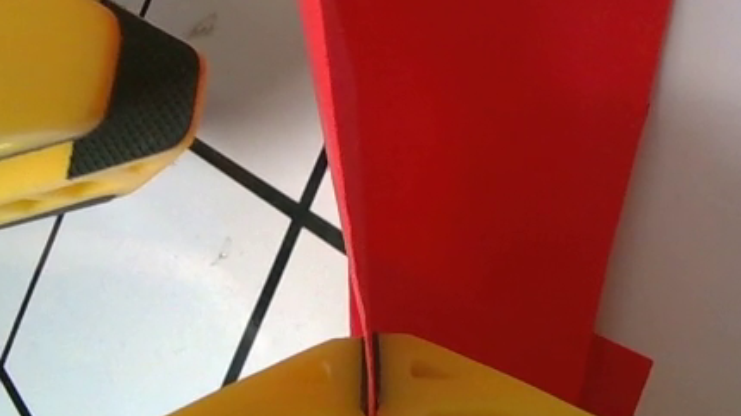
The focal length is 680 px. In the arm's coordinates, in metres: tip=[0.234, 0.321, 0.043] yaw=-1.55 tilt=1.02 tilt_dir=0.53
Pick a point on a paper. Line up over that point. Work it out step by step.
Paper: at (497, 31)
Where the gripper would land: (490, 378)
Offset right in the image ≈ 0.011 m
Offset up in the image ≈ 0.060 m
Image right, in the arm's axes = (cos(yaw), sin(yaw)) = (cos(-1.55), sin(-1.55)) = (0.021, -1.000)
Image up, in the arm's axes = (-sin(yaw), cos(yaw)) = (1.000, 0.021)
Move = offset right × image right + offset up × image up = 0.011 × (0.021, -1.000) + 0.060 × (1.000, 0.021) = (0.060, -0.010) m
Target = tip + move = (0.234, 0.321) + (0.060, -0.010) = (0.294, 0.311) m
Length of the move = √(0.060² + (-0.010)²) = 0.061 m
Lined up to begin with (within 0.02 m)? 0.061 ≥ 0.02, so no
